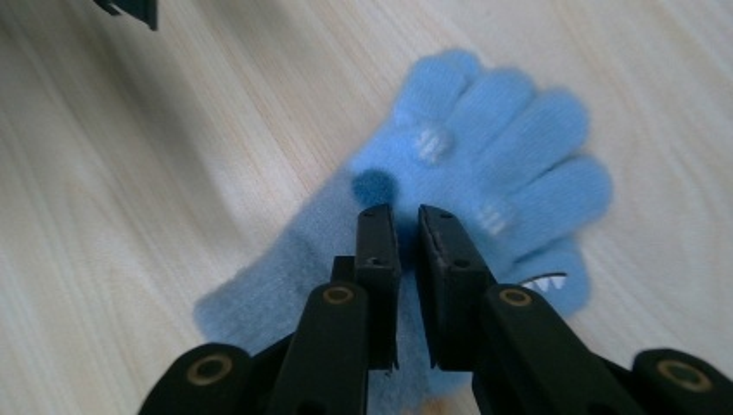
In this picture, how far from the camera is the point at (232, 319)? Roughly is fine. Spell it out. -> one hundred nineteen millimetres
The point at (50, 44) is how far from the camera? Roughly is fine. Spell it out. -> one hundred fifty-seven millimetres
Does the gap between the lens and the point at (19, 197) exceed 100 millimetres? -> yes
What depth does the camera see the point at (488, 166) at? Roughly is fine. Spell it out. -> ninety-seven millimetres
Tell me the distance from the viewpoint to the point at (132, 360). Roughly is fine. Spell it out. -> one hundred thirty-seven millimetres
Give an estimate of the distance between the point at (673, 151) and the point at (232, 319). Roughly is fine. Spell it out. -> one hundred fifty-seven millimetres
